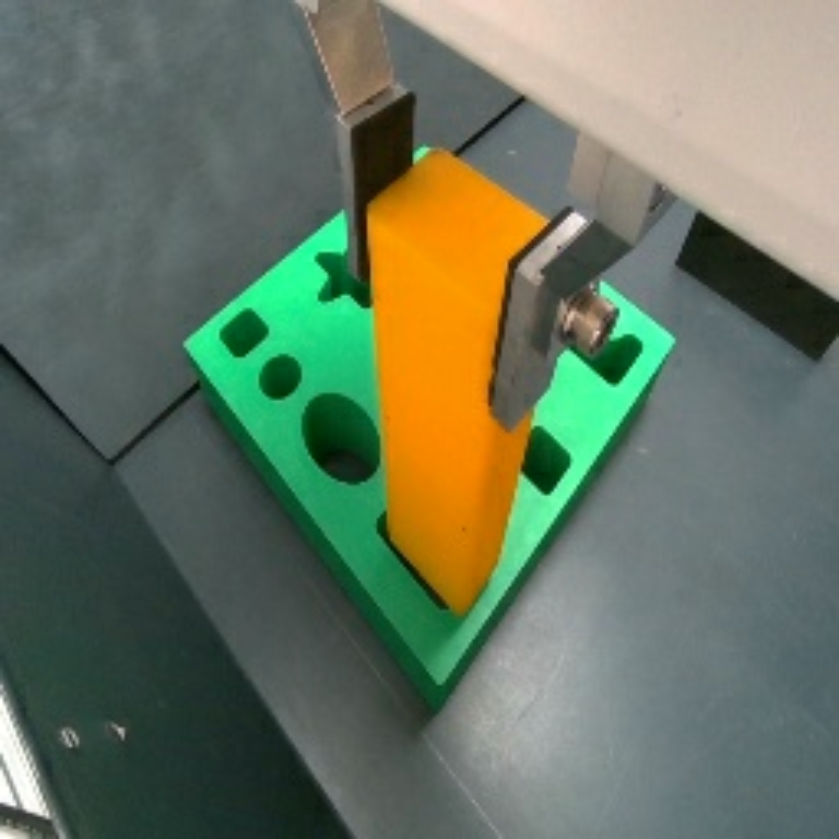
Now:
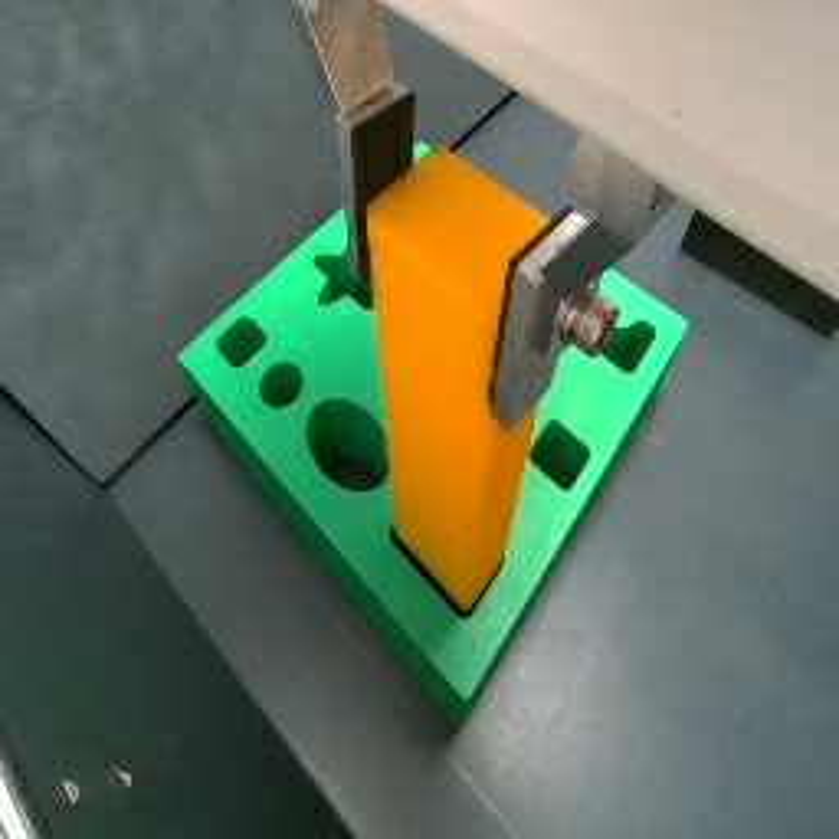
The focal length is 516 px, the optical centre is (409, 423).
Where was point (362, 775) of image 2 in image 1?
[342, 749]
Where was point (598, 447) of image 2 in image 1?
[579, 454]
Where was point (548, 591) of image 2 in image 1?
[528, 589]
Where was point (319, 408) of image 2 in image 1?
[315, 400]
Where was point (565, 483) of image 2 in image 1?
[545, 487]
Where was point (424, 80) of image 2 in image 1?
[426, 84]
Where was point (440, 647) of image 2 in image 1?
[420, 636]
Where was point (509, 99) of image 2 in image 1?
[513, 108]
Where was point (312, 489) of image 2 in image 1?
[305, 479]
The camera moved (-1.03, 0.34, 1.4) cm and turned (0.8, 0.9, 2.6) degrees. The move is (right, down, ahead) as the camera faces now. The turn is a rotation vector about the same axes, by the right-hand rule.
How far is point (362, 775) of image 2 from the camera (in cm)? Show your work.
Same point in image 1: (342, 749)
Lens distortion: small, but non-square pixels can throw off triangulation
Estimated depth ≈ 25.9 cm
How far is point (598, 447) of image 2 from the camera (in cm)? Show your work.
Same point in image 1: (579, 454)
Lens distortion: small
Without the rotation = (579, 454) rotated by (-0.8, -0.9, -2.6) degrees = (572, 454)
Disparity in x = 572 - 598 = -26 px
Pixels from centre = 572 - 409 = 163 px
Depth = (focal length · move right - pixels from centre · move ahead) / disparity = (516 · (-1.03) - 163 · 1.4) / (-26) = (-531.48 - 228.2) / (-26) = -759.68 / (-26) = 29.2 cm
